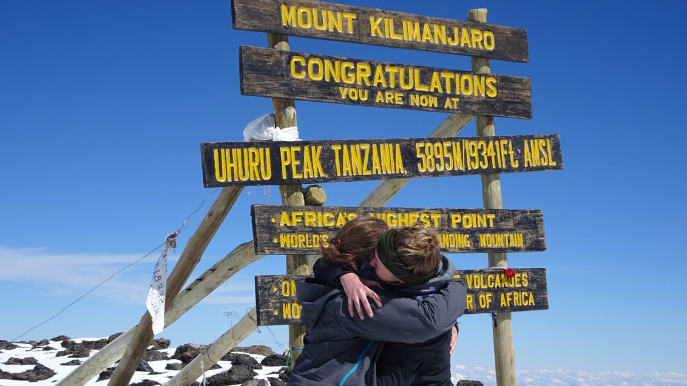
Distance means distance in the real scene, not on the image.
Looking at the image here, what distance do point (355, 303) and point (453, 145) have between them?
16.0ft

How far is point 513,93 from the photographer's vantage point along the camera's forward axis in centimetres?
811

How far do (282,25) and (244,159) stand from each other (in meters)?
1.49

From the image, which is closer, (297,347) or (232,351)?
(297,347)

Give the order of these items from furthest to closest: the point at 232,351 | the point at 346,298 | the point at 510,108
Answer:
the point at 232,351
the point at 510,108
the point at 346,298

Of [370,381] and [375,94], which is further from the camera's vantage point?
[375,94]

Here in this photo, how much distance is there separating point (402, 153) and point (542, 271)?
2360 millimetres

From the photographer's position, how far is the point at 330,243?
3082mm

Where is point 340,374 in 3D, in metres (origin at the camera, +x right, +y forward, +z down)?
(-0.01, 2.89, 0.80)

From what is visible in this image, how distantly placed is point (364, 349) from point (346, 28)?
490cm

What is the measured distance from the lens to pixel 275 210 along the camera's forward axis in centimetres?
647

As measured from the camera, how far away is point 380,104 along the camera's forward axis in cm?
721

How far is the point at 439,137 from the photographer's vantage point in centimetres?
755

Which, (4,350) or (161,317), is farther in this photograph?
(4,350)

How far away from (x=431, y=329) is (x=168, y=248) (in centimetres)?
477

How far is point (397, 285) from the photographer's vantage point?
2.93 meters

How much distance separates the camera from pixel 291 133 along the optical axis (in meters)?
6.72

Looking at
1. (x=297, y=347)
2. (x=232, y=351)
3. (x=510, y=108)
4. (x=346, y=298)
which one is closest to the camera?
(x=346, y=298)

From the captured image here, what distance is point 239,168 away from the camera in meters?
6.47

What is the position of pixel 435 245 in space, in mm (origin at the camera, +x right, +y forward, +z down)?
(389, 2773, 224)

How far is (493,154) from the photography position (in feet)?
25.2

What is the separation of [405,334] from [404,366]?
0.28 meters

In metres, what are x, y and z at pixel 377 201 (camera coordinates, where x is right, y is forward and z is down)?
(0.38, 7.43, 0.10)
